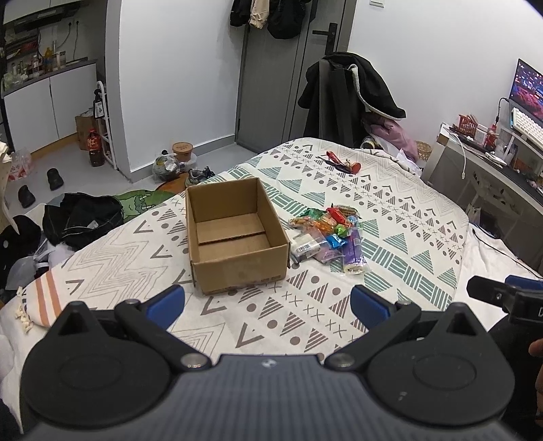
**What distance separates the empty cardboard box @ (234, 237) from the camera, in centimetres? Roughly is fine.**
52 cm, roughly.

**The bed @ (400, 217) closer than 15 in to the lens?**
no

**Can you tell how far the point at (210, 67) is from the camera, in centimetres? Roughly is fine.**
Around 141 cm.

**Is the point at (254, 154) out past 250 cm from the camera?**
no

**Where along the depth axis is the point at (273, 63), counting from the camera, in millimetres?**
1446 mm from the camera.

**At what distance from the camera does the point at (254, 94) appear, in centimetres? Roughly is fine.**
Looks like 168 cm.

